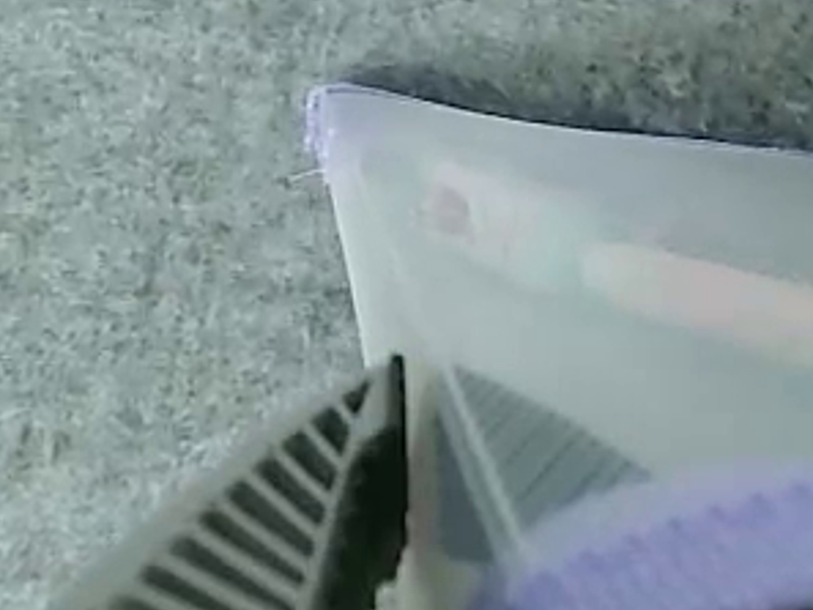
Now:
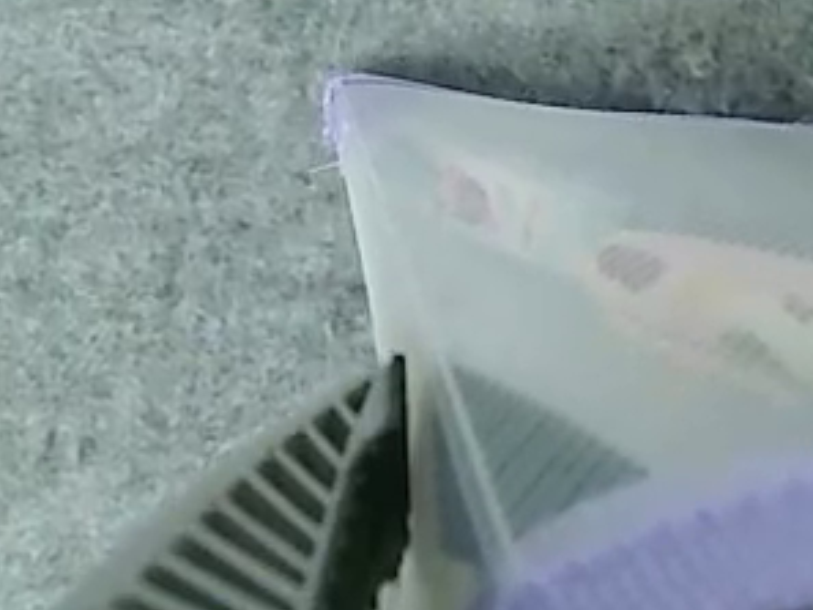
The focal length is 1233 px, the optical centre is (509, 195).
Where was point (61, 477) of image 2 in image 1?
[34, 472]
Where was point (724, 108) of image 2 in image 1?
[701, 128]
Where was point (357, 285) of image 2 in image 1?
[335, 290]
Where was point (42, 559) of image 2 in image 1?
[12, 553]
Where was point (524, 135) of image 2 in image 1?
[504, 148]
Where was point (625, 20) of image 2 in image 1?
[607, 39]
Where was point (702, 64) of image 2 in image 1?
[680, 84]
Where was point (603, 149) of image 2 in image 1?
[582, 164]
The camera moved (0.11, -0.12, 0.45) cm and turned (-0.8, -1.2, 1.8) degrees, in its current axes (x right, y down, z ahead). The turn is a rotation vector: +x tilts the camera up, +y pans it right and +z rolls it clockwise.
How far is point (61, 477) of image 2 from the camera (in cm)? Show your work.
Match in image 1: (34, 472)
Lens distortion: small
Without the rotation = (34, 472) rotated by (0.8, 1.2, -1.8) degrees = (73, 466)
Shift in x = 73 - 61 = 12 px
Pixels from centre = 73 - 509 = -436 px
Depth = (focal length * move right - pixels from centre * move ahead) / shift = (1233 * 0.11 - (-436) * 0.45) / 12 = (135.63 - (-196.2)) / 12 = 331.83 / 12 = 27.7 cm
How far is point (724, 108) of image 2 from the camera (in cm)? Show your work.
Match in image 1: (701, 128)
Lens distortion: small
Without the rotation = (701, 128) rotated by (0.8, 1.2, -1.8) degrees = (725, 104)
Shift in y = 104 - 108 = -4 px, too small to triangulate
Depth by eye ≈ 28.9 cm
